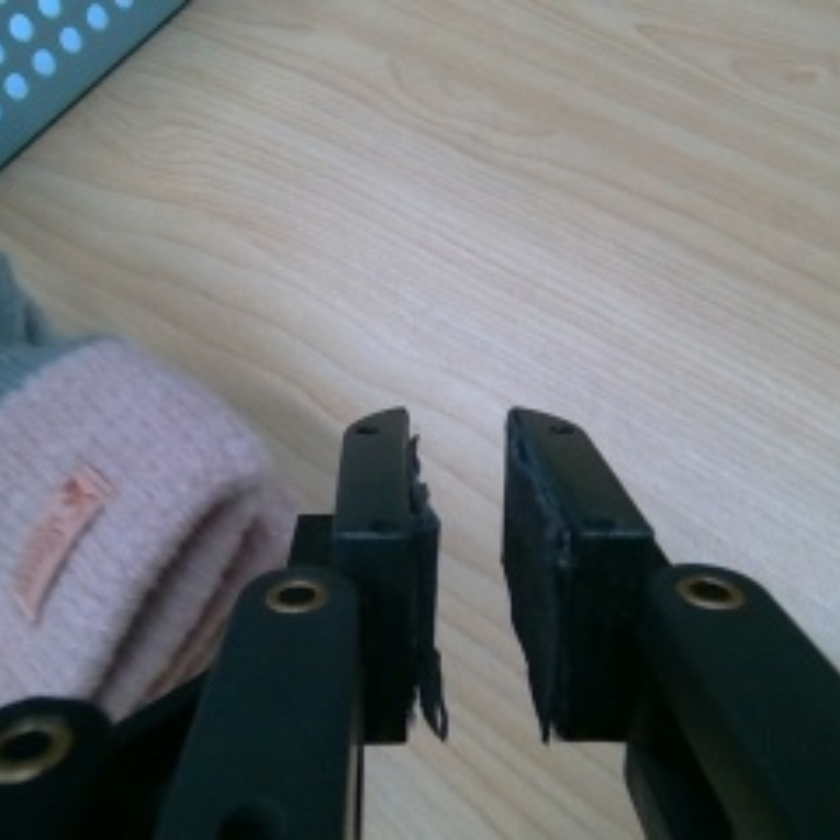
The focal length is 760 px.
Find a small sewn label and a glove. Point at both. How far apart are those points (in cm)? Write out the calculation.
Small sewn label: pixel (78, 498), depth ≈ 15.0 cm
Glove: pixel (64, 558), depth ≈ 14.7 cm
Difference across the image ≈ 1.1 cm
Depth difference = 15.0 - 14.7 = 0.3 cm
Straight-line distance = √(difference across the image² + depth difference²) = √(1.1² + 0.3²) = 1.1 cm
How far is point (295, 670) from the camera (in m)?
0.060
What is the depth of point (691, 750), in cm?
6.6
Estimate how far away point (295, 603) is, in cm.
7.2
